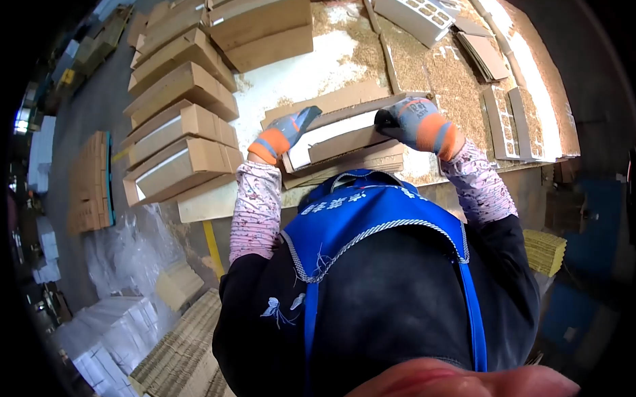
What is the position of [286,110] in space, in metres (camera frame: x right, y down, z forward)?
(-0.094, -0.255, 0.563)

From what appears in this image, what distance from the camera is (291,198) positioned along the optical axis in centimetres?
69.5

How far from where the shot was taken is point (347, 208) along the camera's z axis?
0.909 ft

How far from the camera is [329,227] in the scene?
268 mm

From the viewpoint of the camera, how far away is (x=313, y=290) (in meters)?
0.206

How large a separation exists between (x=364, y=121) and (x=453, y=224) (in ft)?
0.993

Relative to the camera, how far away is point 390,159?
579mm

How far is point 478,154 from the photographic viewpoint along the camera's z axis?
0.231m

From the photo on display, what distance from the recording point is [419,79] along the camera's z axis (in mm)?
572

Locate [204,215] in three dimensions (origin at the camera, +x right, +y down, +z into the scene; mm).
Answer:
(-435, 66, 708)

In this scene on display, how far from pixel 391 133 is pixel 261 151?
0.210m

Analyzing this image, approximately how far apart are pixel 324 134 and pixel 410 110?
23.0 cm

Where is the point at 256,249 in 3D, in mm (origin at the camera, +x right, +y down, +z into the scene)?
(-111, 91, 354)

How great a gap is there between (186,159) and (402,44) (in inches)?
31.02

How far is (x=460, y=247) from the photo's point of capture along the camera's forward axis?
214 millimetres

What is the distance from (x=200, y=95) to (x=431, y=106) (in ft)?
1.667

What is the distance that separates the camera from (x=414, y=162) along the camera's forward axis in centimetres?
65.9

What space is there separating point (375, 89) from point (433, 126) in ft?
1.287
